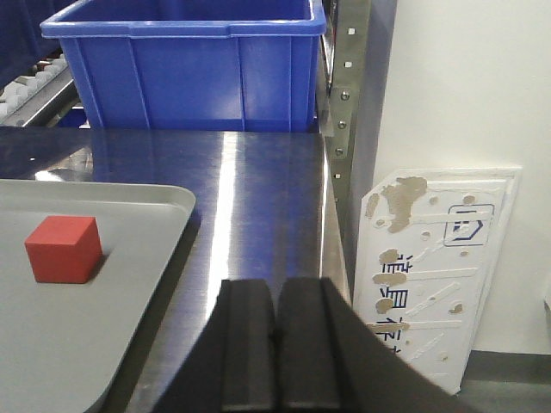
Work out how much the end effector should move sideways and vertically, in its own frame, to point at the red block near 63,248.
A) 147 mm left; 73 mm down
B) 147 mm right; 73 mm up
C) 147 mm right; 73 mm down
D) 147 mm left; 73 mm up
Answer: A) 147 mm left; 73 mm down
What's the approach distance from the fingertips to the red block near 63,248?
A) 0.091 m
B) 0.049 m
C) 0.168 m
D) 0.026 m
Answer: C) 0.168 m
